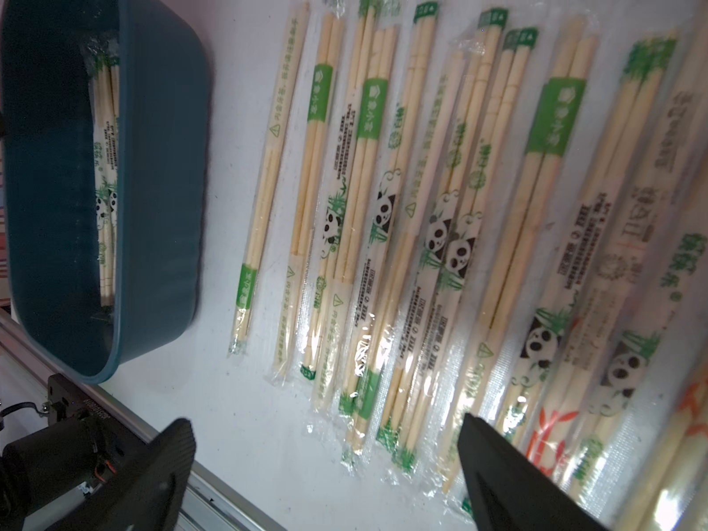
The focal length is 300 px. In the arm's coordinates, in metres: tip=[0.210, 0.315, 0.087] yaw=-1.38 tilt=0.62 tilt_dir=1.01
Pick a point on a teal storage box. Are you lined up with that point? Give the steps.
Teal storage box: pixel (166, 74)
Going straight down, the gripper lands at: (398, 360)
Offset right in the picture ≈ -0.126 m
Offset up in the picture ≈ 0.149 m
Picture right, in the arm's axes = (cos(yaw), sin(yaw)) = (cos(-1.38), sin(-1.38)) = (0.190, -0.982)
Picture up, in the arm's axes = (-sin(yaw), cos(yaw)) = (0.982, 0.190)
Move = offset right × picture right + offset up × picture up = -0.126 × (0.190, -0.982) + 0.149 × (0.982, 0.190) = (0.122, 0.152) m
New position = tip + move = (0.210, 0.315) + (0.122, 0.152) = (0.332, 0.467) m
Distance to move = √(0.122² + 0.152²) = 0.195 m
Lined up (within 0.02 m)? 0.195 ≥ 0.02, so no
